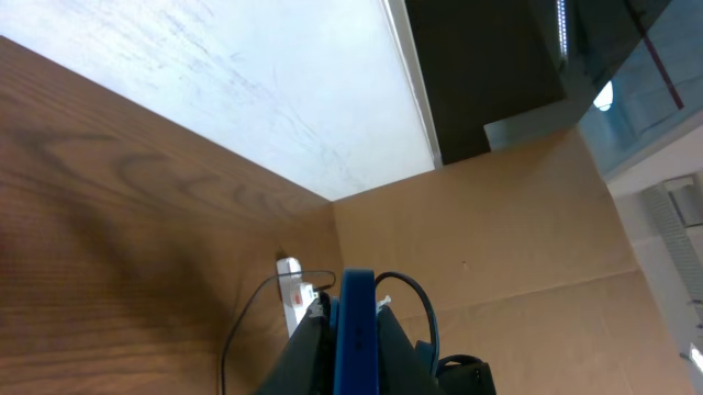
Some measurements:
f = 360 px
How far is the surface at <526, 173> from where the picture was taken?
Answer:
100.9 cm.
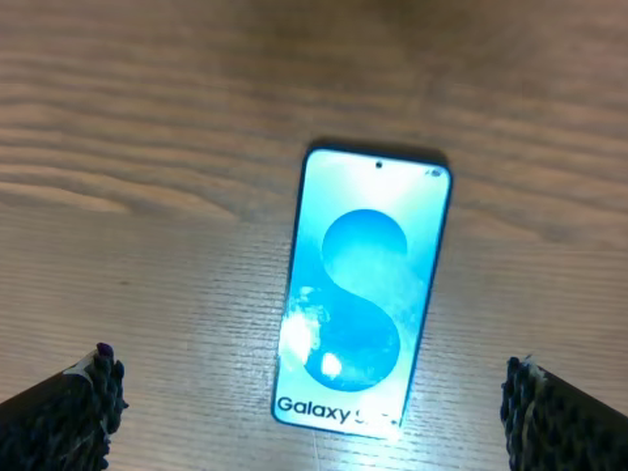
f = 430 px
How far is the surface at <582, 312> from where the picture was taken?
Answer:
22.8 cm.
